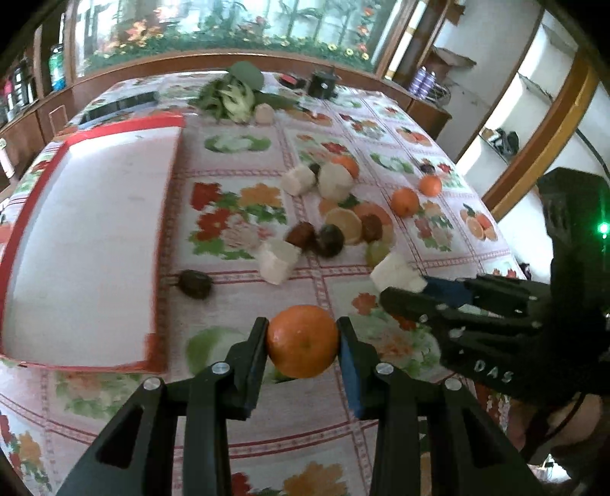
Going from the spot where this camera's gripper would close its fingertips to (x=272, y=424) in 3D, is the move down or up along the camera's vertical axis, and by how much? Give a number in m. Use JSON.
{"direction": "down", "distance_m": 0.067}

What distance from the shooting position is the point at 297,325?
0.099 m

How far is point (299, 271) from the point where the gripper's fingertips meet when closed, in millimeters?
64

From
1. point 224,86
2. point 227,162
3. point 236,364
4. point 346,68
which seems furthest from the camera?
point 346,68

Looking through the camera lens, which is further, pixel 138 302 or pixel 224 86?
pixel 224 86

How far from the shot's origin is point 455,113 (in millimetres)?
1135

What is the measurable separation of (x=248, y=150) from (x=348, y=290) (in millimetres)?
202

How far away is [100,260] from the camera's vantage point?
141 mm

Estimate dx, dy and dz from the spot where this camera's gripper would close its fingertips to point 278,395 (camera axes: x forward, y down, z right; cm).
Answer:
(0.4, 5.1, -1.4)

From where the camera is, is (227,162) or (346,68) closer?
(227,162)

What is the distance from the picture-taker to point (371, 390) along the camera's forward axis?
6.9cm

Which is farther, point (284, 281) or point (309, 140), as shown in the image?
point (309, 140)

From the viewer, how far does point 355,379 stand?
73 mm

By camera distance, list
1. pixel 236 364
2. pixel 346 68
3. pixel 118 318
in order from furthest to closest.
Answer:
1. pixel 346 68
2. pixel 118 318
3. pixel 236 364

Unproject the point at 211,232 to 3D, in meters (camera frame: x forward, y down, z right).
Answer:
(0.186, -0.026, -0.076)

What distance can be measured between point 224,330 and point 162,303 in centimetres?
5.0

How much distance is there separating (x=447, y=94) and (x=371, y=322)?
180.6cm

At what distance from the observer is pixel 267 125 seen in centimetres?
30.2

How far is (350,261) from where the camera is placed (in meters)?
0.207

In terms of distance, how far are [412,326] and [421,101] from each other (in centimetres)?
152.5

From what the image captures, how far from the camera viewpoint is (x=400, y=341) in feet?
0.578

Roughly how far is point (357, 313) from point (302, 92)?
1.659 feet

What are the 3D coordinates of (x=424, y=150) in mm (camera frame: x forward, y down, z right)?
(395, -231, 252)

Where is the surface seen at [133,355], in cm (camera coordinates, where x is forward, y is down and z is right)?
(11.8, 6.2, -11.3)

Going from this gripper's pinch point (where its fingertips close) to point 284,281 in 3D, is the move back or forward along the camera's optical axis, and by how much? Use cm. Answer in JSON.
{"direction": "forward", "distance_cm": 4.5}

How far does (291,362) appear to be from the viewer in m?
0.096

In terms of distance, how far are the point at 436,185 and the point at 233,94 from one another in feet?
1.086
